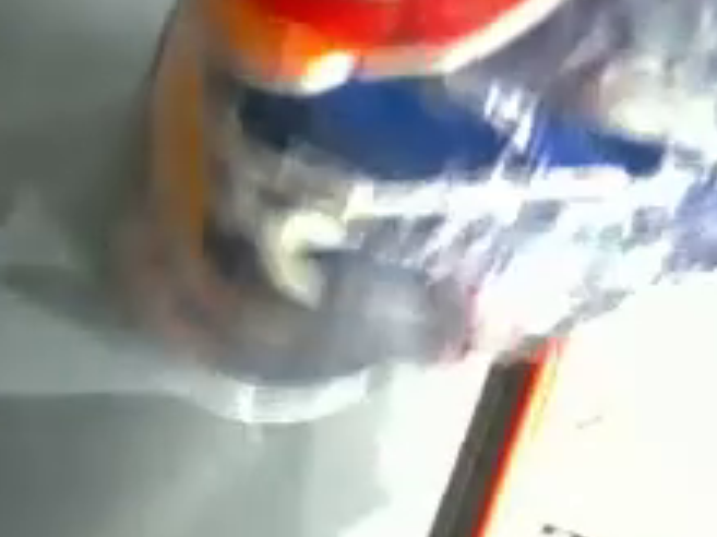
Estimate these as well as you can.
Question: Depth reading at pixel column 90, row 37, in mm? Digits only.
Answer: 199

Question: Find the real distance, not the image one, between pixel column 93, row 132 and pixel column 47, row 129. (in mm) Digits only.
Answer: 9

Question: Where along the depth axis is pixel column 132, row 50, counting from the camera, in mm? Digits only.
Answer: 204

